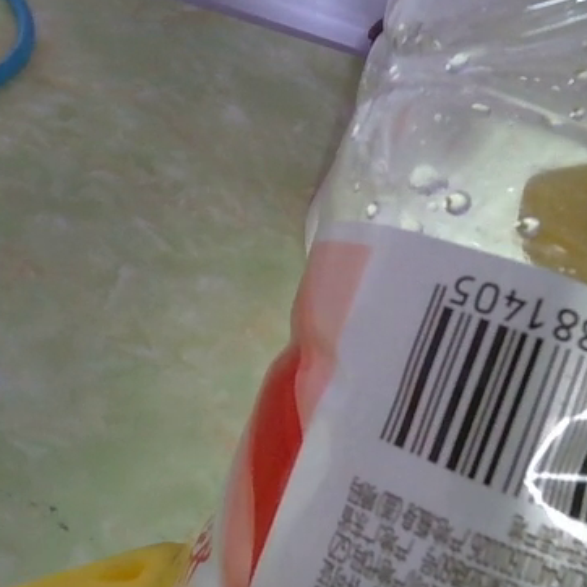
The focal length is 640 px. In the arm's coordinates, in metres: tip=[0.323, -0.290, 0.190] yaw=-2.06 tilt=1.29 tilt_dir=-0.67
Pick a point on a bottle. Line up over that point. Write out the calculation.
Bottle: pixel (506, 484)
Where the gripper would land: (375, 534)
Offset right in the image ~ -0.015 m (as if seen from straight overhead; perspective puts the point's pixel right of the landing spot)
Offset up in the image ~ -0.016 m (as if seen from straight overhead; perspective puts the point's pixel above the landing spot)
Image right, in the arm's axes = (cos(yaw), sin(yaw)) = (cos(-2.06), sin(-2.06)) = (-0.470, -0.883)
Image up, in the arm's axes = (-sin(yaw), cos(yaw)) = (0.883, -0.470)
Move = offset right * image right + offset up * image up = -0.015 * (-0.470, -0.883) + (-0.016) * (0.883, -0.470) = (-0.007, 0.021) m
New position = tip + move = (0.323, -0.290) + (-0.007, 0.021) = (0.316, -0.269) m
Distance to move = sqrt((-0.007)**2 + 0.021**2) = 0.022 m
Lined up before the move (within 0.02 m)? 0.022 >= 0.02, so no
